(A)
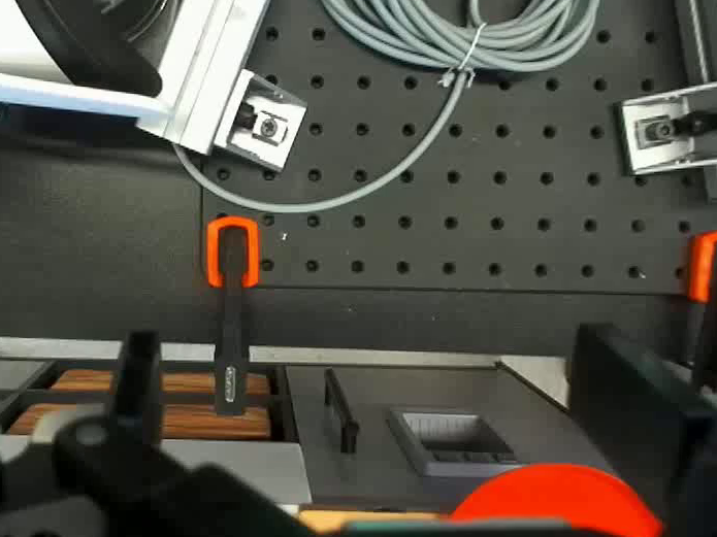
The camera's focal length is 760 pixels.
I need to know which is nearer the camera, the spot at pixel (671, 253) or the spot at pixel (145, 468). The spot at pixel (145, 468).
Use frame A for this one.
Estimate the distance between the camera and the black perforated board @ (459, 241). Approx. 0.426 m.
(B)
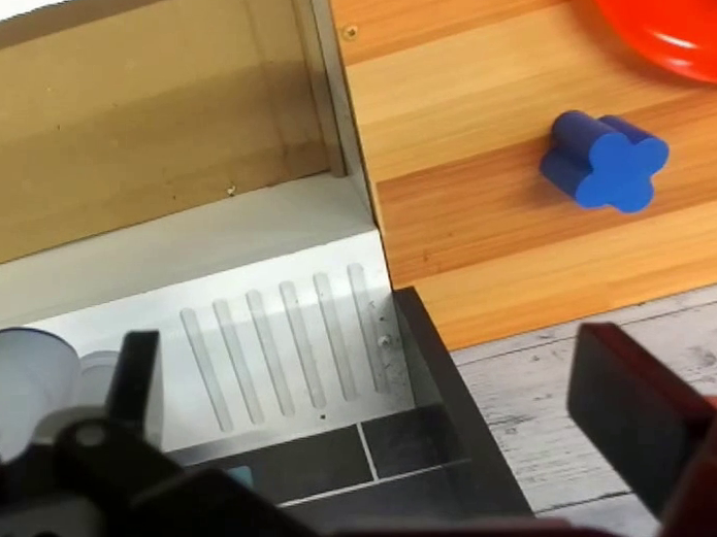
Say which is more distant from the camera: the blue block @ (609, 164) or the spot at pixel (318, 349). The spot at pixel (318, 349).
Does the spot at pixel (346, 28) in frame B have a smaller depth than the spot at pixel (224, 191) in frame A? Yes.
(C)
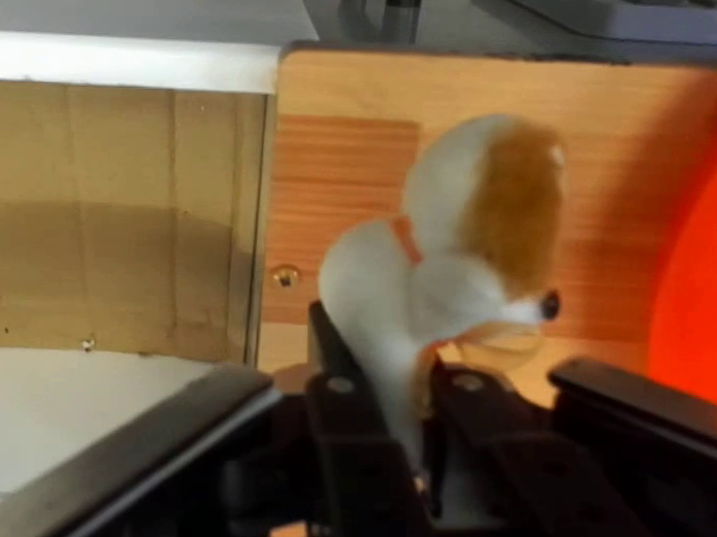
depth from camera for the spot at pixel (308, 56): Approx. 0.182 m.
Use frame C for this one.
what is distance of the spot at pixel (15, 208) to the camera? Approx. 0.285 m.
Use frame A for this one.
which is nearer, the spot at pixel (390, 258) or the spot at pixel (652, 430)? The spot at pixel (652, 430).
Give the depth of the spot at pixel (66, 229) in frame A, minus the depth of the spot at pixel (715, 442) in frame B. 0.290 m.
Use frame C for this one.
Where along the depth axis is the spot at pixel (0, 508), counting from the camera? Approx. 0.089 m.
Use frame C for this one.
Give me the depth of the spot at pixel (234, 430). Approx. 0.111 m.
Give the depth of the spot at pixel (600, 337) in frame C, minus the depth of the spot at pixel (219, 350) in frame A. -0.171 m.
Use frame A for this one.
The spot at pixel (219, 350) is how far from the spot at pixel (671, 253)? Approx. 0.249 m.
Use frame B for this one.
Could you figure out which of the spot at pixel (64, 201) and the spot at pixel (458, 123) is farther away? The spot at pixel (64, 201).
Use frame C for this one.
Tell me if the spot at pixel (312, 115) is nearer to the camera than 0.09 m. No.
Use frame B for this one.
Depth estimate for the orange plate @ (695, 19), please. Approx. 0.359 m.
